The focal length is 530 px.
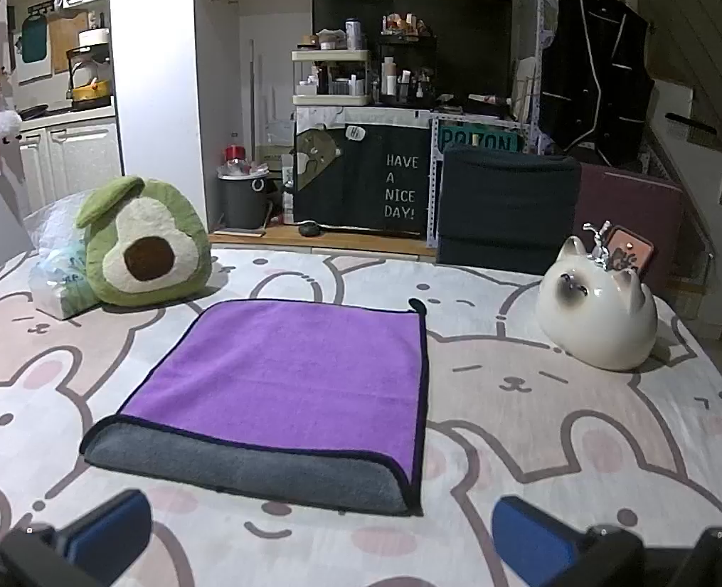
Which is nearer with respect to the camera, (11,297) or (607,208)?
(11,297)

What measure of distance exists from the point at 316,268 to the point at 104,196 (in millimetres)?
333

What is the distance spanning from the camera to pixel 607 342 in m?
0.562

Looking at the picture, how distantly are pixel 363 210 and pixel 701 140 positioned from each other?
158.5 cm

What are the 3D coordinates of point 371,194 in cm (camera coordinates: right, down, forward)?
(5.1, -44.6, 235.8)

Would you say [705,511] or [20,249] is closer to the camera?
[705,511]

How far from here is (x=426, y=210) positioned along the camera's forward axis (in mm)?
2340

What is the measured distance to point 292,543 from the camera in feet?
1.153

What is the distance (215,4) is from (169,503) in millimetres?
2406

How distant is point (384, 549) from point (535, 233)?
3.924 ft

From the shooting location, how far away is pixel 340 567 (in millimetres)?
334

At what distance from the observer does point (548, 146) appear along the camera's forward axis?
2.029m

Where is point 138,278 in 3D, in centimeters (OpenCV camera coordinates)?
(-29.2, -2.6, 65.7)

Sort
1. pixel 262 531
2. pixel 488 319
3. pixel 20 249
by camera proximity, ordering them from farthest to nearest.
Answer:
pixel 20 249 > pixel 488 319 > pixel 262 531

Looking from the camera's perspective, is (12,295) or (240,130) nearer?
(12,295)

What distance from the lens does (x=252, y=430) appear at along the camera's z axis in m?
0.458

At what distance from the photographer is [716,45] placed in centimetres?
174.4

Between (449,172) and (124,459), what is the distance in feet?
3.726

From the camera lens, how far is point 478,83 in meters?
2.367

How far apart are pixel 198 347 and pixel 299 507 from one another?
0.262 m

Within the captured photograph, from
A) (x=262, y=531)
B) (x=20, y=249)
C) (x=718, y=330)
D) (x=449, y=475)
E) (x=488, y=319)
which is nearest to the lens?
(x=262, y=531)

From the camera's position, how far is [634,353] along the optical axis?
56.2 centimetres

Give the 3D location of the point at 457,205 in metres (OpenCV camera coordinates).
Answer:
(0.254, -0.235, 1.379)
